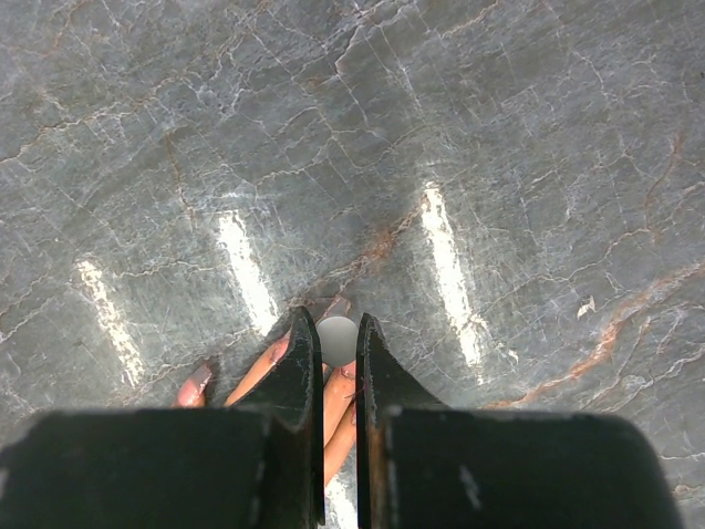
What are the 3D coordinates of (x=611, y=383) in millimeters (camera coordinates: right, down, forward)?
(122, 56, 203)

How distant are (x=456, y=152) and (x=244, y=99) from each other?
8.9 centimetres

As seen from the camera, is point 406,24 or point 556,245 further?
point 556,245

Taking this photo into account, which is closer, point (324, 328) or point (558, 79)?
point (324, 328)

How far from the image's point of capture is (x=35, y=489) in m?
0.03

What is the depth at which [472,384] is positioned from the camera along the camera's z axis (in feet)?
0.68

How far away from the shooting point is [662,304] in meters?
0.19

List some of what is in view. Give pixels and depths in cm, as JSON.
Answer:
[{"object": "nails", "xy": [194, 387], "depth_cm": 19.9}]

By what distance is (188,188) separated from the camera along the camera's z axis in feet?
0.61

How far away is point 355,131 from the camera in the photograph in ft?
0.58

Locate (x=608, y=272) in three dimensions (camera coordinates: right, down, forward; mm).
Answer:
(111, 4, 187)

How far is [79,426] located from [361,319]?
16.9 centimetres

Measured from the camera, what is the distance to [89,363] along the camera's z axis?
0.22 metres

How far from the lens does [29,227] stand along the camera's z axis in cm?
19.7

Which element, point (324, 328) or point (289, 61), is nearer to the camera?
point (324, 328)

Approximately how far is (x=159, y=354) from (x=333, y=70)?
0.16 metres

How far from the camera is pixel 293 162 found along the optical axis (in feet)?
0.59

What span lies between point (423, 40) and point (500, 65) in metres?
0.03
